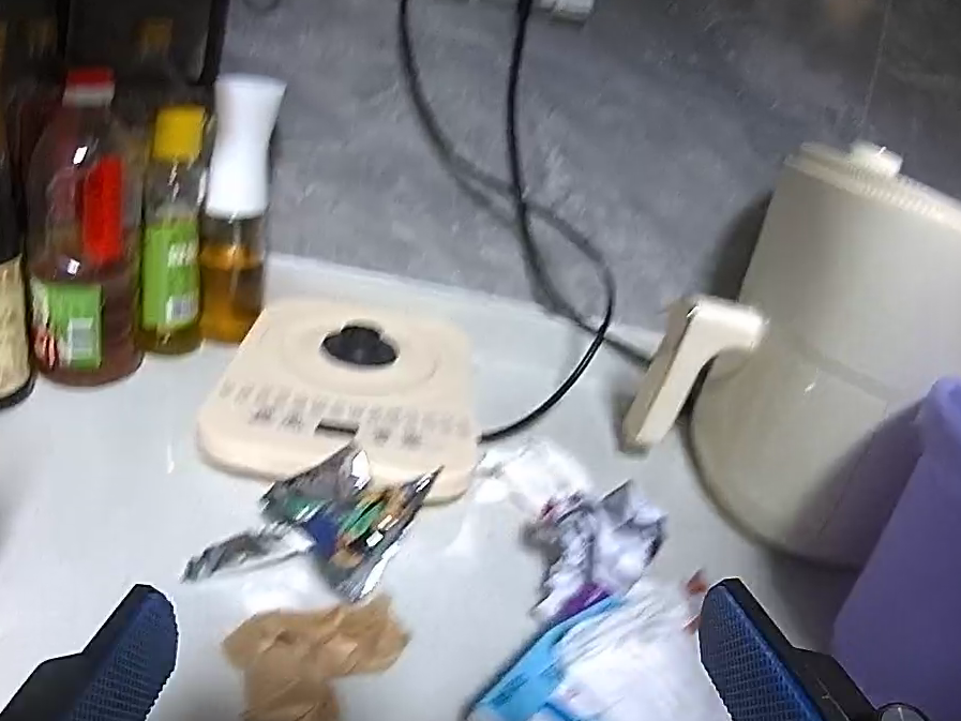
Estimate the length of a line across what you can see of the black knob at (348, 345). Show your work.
Actual size: about 5.4 cm
Edge pixels: (321, 345), (394, 345)
Apparent size = 394 - 321 = 73 px
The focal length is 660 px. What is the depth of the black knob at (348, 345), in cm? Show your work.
Depth = focal length * actual size / apparent size = 660 * 5.4 / 73 = 48.8 cm
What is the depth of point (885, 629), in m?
0.259
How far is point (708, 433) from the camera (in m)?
0.462
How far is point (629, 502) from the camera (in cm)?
31.6
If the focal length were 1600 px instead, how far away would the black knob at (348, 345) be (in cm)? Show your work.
Depth = focal length * actual size / apparent size = 1600 * 5.4 / 73 = 118.4 cm
